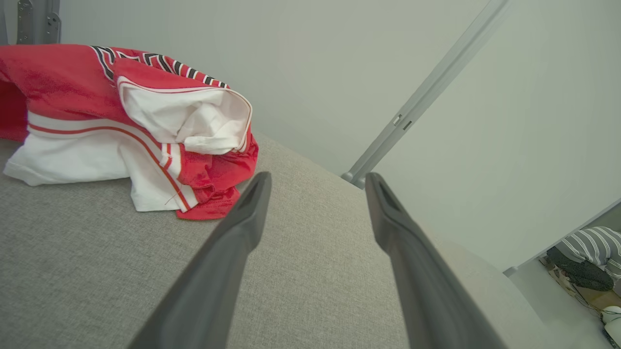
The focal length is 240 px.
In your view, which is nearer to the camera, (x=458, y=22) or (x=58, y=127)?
(x=58, y=127)

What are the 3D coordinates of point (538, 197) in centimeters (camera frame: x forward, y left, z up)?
(81.4, -81.3, -10.9)

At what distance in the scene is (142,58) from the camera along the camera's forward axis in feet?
0.753

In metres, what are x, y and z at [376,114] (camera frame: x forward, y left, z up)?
(0.705, -0.195, 0.157)

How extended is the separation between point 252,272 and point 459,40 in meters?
0.694

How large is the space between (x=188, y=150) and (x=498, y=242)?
1185 millimetres

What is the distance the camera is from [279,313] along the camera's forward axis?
0.665 feet

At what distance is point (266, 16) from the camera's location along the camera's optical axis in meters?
0.579

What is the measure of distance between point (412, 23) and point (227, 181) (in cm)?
60.0

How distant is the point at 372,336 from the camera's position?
0.234 meters

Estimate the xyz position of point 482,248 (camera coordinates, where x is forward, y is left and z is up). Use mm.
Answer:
(967, -713, -342)

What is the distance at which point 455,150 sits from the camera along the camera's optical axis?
733 mm

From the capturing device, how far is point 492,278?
50.9 centimetres

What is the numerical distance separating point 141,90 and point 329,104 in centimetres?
57.1

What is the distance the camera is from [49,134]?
0.540ft

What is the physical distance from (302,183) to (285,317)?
195 mm

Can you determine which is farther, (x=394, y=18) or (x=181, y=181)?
(x=394, y=18)

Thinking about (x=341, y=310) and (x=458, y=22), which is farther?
(x=458, y=22)

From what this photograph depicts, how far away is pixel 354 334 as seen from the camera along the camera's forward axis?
8.84 inches

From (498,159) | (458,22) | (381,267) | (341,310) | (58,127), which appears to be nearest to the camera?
(58,127)

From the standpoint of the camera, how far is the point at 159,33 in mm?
592

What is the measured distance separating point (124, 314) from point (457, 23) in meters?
0.784

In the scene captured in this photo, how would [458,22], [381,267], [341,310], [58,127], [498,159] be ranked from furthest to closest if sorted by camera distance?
[498,159]
[458,22]
[381,267]
[341,310]
[58,127]
